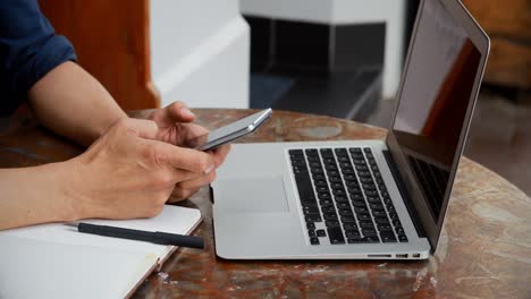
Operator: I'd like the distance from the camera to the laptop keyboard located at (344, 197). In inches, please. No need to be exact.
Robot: The camera is 55in from the laptop keyboard located at (344, 197).
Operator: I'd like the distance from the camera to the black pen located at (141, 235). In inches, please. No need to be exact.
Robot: The camera is 52in from the black pen located at (141, 235).
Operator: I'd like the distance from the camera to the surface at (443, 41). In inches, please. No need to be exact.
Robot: The camera is 56in from the surface at (443, 41).
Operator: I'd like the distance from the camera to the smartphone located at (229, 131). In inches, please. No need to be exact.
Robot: The camera is 53in from the smartphone located at (229, 131).
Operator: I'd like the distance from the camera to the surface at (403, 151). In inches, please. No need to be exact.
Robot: The camera is 58in from the surface at (403, 151).
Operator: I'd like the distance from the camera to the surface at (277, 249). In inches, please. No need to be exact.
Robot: The camera is 52in from the surface at (277, 249).
